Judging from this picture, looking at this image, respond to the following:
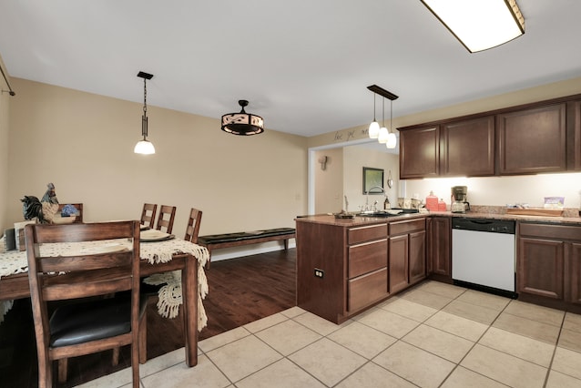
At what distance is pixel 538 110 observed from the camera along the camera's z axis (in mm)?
2945

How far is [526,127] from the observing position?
3.02 meters

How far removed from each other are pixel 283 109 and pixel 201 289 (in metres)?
2.97

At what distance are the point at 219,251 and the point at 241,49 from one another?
127 inches

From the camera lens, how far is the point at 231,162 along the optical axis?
4669 mm

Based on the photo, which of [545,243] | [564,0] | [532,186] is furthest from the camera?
[532,186]

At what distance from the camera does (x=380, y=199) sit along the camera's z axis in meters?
7.23

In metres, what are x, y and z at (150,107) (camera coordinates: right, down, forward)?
(-2.02, -1.26, 3.80)

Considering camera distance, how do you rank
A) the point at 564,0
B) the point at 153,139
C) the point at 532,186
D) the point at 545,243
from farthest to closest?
the point at 153,139, the point at 532,186, the point at 545,243, the point at 564,0

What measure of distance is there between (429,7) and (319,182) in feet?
18.6

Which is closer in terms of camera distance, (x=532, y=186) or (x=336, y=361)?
(x=336, y=361)

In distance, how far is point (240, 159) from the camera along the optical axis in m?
4.79

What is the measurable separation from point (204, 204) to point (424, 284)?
3.45m

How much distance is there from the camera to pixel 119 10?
184 centimetres

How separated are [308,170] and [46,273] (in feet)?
16.3

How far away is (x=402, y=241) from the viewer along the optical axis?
2976mm

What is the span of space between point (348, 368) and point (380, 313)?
0.94 metres

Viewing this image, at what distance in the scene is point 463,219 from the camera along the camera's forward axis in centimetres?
324

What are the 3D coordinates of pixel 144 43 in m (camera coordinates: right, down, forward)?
(-1.25, -1.29, 2.24)

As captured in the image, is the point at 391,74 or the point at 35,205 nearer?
the point at 35,205

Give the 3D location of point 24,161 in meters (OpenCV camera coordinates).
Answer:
(-3.00, -0.36, 2.96)

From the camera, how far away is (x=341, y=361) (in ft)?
5.99

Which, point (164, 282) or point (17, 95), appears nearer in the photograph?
point (164, 282)
